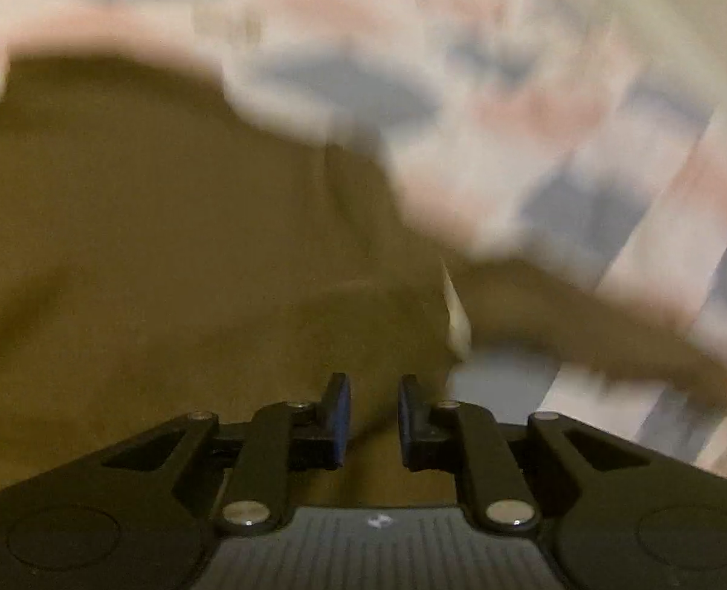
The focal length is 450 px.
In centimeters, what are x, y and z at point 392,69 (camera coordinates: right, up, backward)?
(2.8, 23.1, -42.3)

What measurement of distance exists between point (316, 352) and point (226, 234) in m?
0.087

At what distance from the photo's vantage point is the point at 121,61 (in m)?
0.260

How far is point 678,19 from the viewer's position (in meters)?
0.821

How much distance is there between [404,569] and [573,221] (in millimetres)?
450

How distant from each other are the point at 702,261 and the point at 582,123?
0.723ft

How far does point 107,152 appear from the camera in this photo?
242 mm

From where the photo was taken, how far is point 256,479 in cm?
7.2

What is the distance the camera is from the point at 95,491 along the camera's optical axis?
0.061 meters

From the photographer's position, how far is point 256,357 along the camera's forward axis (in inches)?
8.83

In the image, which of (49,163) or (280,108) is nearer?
(49,163)

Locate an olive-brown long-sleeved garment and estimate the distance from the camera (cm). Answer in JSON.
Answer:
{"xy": [115, 252], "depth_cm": 21.8}

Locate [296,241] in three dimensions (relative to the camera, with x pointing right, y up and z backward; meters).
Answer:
(-0.040, 0.032, -0.268)

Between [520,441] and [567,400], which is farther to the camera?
[567,400]

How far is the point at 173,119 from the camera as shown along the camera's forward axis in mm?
276

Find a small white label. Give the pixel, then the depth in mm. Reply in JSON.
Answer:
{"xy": [456, 313], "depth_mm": 270}

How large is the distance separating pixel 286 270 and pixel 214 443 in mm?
173

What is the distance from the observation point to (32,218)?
7.93 inches

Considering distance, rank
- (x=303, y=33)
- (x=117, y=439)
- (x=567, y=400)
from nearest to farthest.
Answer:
(x=117, y=439) < (x=567, y=400) < (x=303, y=33)
